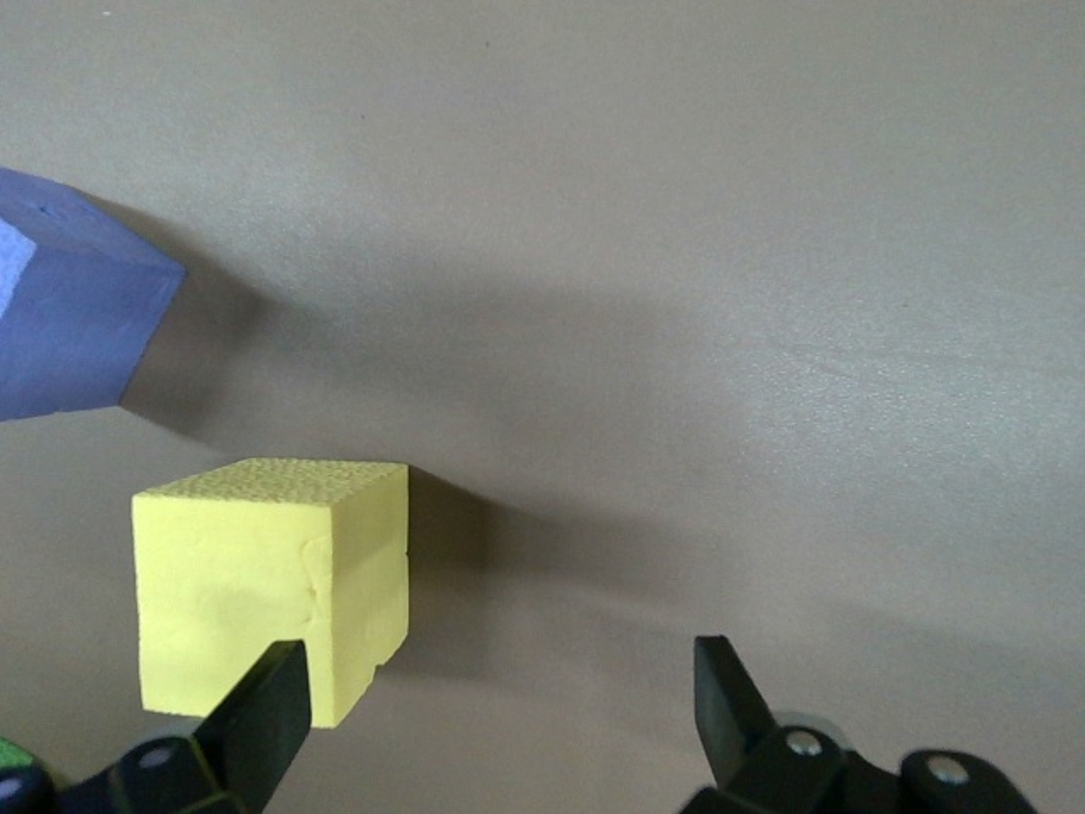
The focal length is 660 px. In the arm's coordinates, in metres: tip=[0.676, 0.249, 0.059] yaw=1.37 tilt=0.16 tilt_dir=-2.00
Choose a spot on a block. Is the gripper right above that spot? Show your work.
Block: pixel (261, 550)
Where the gripper would land: (540, 570)
Offset right in the picture: about -0.065 m
Offset up in the picture: about 0.023 m
Picture right, in the arm's axes = (cos(yaw), sin(yaw)) = (cos(1.37), sin(1.37)) = (0.199, 0.980)
Picture up, in the arm's axes = (-sin(yaw), cos(yaw)) = (-0.980, 0.199)
Move = offset right * picture right + offset up * picture up = -0.065 * (0.199, 0.980) + 0.023 * (-0.980, 0.199) = (-0.035, -0.059) m
Target = tip + move = (0.676, 0.249) + (-0.035, -0.059) = (0.641, 0.190) m
Length of the move = sqrt((-0.035)^2 + (-0.059)^2) = 0.069 m
Lined up (within 0.02 m)? 0.069 >= 0.02, so no
